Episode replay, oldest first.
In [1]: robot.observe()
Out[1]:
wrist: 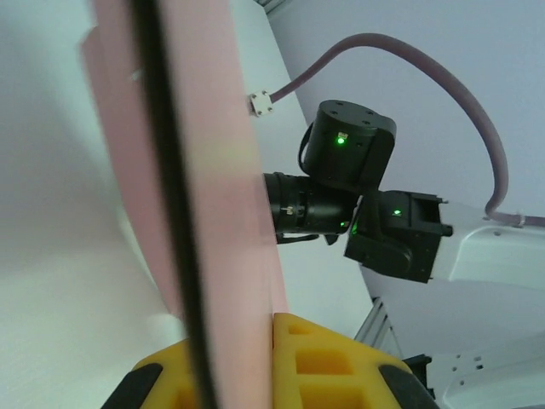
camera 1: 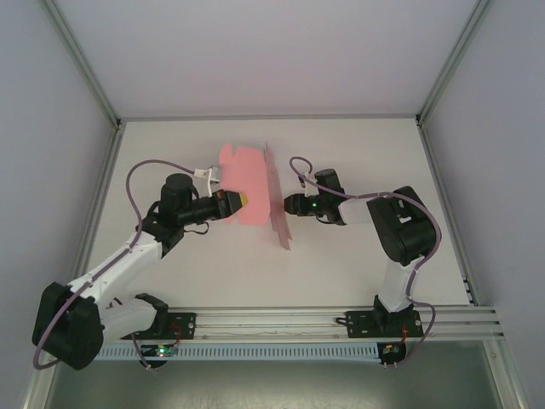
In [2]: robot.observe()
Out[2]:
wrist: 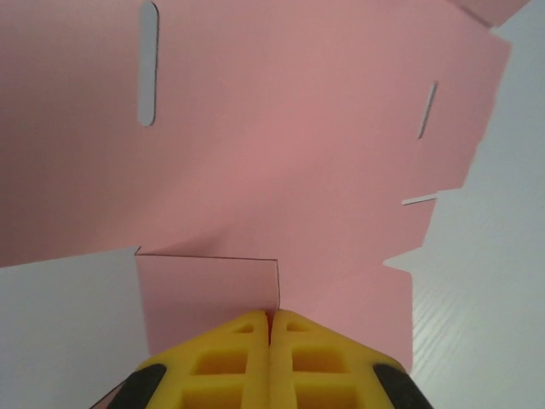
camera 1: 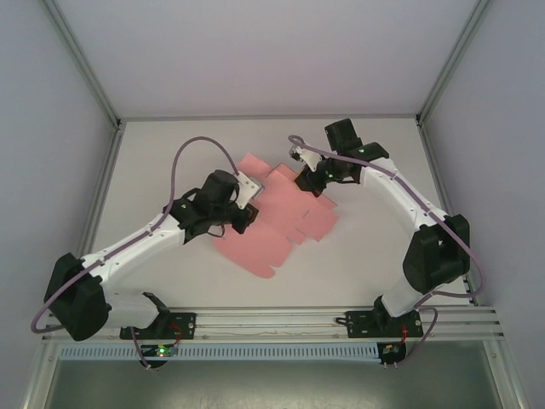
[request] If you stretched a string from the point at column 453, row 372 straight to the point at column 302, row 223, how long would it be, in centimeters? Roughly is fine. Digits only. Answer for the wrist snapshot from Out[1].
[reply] 29
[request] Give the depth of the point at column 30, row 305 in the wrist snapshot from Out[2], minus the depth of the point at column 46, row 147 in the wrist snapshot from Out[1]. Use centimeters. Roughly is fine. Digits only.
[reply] -4
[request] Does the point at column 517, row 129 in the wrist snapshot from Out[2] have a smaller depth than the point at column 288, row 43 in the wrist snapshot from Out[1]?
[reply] yes
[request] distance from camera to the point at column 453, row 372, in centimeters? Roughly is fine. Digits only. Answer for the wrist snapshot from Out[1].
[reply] 41
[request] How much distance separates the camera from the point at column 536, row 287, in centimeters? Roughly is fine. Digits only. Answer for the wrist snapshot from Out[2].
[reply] 29
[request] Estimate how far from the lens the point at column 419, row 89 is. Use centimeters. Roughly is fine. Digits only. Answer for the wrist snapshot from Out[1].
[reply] 66
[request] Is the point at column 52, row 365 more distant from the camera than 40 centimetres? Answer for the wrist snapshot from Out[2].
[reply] no
